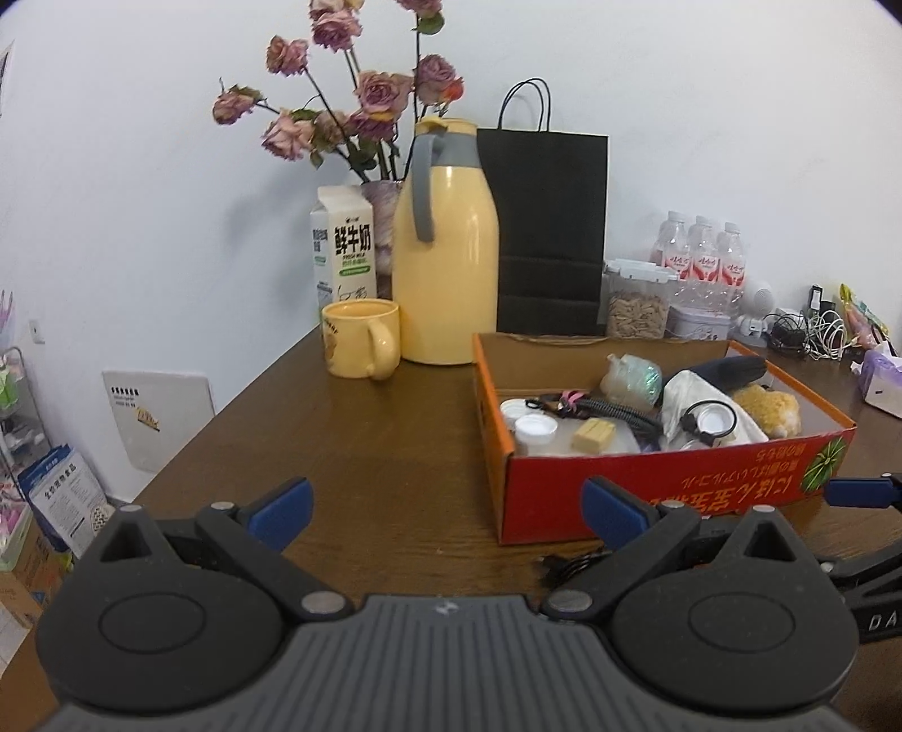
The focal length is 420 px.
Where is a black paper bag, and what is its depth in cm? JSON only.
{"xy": [546, 179], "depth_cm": 56.7}
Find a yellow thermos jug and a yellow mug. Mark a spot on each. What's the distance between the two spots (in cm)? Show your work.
Yellow thermos jug: at (446, 217), depth ≈ 46.4 cm
Yellow mug: at (361, 331), depth ≈ 46.8 cm
Offset across the image ≈ 16.5 cm
Depth offset = 46.8 − 46.4 = 0.4 cm
Distance = √(offset across the image² + depth offset²) = √(16.5² + 0.4²) = 16.5 cm
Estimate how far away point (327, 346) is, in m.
0.49
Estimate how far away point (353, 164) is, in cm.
56.2
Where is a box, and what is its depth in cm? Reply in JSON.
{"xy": [534, 491], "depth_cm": 23.0}
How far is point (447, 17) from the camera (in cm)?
55.1
